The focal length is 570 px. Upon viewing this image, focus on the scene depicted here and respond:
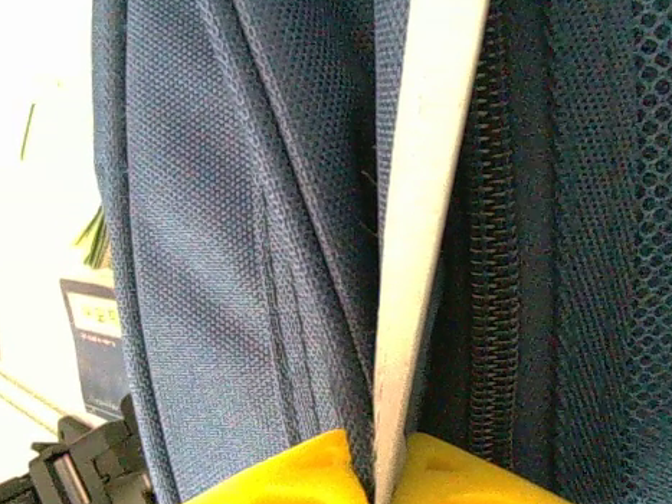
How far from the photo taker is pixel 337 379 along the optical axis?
0.297 feet

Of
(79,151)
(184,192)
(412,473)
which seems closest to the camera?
(412,473)

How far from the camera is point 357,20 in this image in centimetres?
9.9

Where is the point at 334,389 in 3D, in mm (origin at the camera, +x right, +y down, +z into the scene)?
(0, 22, 91)

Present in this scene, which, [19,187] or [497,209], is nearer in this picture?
[497,209]

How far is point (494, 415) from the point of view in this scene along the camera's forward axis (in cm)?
9.6

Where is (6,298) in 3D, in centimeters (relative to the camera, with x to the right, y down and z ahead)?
(-35.2, 5.0, 62.7)

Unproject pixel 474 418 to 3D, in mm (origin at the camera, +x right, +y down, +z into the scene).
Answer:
(24, 29, 97)

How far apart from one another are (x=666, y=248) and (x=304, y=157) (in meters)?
0.061

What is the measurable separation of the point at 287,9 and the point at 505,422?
3.13 inches

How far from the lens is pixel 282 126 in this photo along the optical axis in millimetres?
94

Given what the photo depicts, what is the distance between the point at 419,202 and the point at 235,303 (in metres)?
0.060

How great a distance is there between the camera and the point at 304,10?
0.096 metres

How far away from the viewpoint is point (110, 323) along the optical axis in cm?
49.0

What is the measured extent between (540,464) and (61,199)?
500mm

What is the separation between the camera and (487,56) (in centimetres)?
8.6

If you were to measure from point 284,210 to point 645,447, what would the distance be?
2.94 inches

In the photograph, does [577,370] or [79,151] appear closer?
[577,370]

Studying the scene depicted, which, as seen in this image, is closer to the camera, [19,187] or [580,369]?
[580,369]

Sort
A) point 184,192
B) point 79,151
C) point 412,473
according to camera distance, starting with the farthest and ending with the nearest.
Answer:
point 79,151 → point 184,192 → point 412,473

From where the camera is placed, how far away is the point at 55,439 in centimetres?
60.4

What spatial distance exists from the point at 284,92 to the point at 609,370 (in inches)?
2.85

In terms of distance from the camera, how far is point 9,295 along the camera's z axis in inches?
24.40
